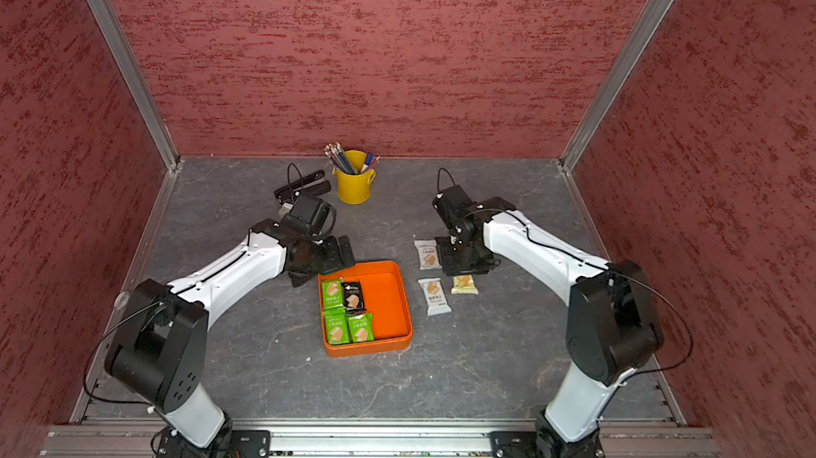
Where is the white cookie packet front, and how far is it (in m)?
(432, 293), 0.948 m
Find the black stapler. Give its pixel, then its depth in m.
(315, 184), 1.146 m
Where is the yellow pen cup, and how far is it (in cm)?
(353, 189), 110.6 cm
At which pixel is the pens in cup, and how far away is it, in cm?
(336, 154), 101.8 cm
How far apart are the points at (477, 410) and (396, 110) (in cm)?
73.9
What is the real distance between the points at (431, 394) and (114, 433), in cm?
61.2
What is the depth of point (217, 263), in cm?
54.8
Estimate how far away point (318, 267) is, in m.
0.79
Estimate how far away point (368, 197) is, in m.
1.15
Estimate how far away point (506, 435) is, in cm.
77.2
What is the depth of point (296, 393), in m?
0.82
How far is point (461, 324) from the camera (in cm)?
92.2
